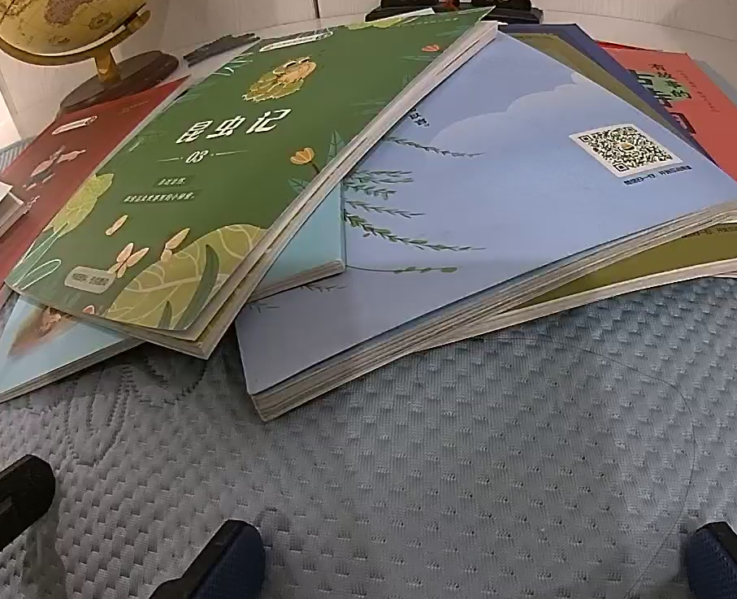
Find the depth of the point at (370, 202). (in millimetres)
Approximately 157 millimetres.
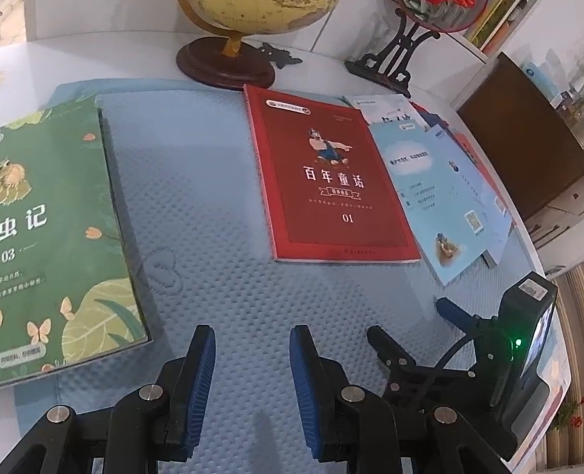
Find the depth of the point at (287, 467). (in millimetres)
Approximately 169 millimetres.
